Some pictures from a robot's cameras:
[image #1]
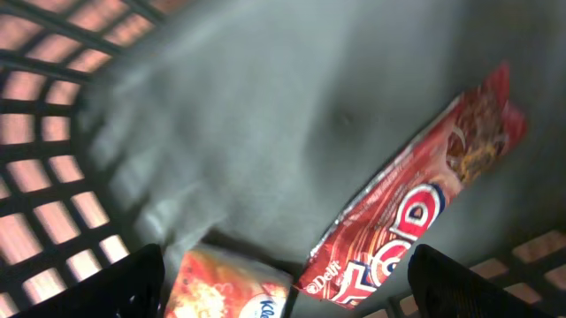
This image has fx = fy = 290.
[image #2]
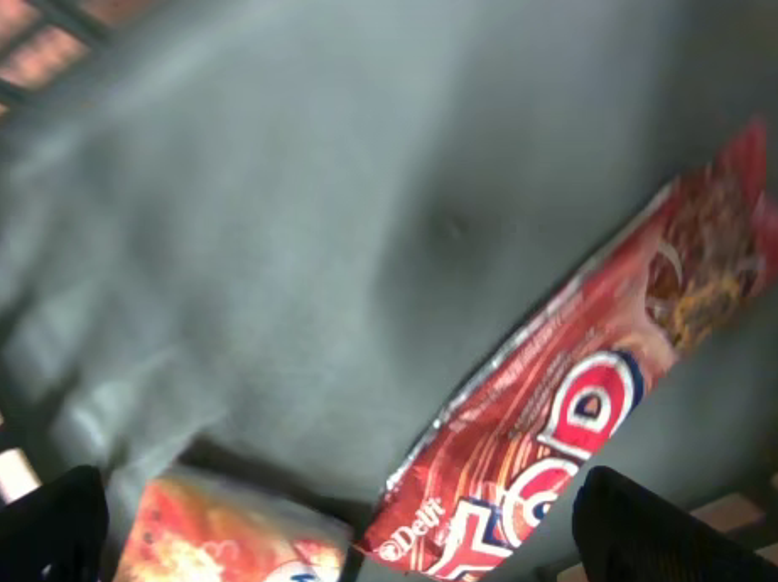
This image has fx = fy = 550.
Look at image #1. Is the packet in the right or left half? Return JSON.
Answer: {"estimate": "right"}
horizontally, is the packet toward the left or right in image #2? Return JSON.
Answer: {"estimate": "right"}
